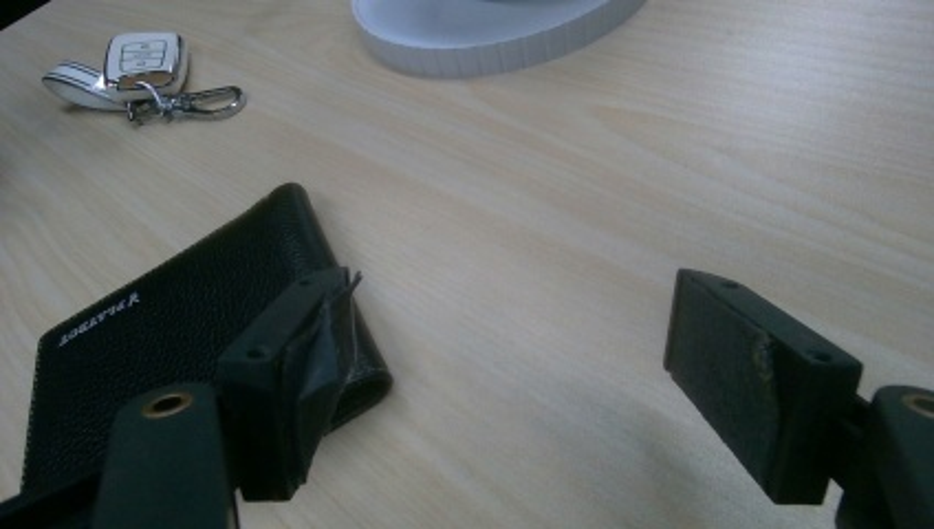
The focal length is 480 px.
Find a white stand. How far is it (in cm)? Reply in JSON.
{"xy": [432, 38], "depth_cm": 22.9}
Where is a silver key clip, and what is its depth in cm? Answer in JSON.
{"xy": [199, 104], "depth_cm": 26.7}
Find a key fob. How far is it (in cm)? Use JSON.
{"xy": [146, 56], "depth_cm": 27.4}
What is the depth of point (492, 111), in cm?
20.8
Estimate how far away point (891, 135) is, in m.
0.158
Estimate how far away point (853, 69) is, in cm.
17.6
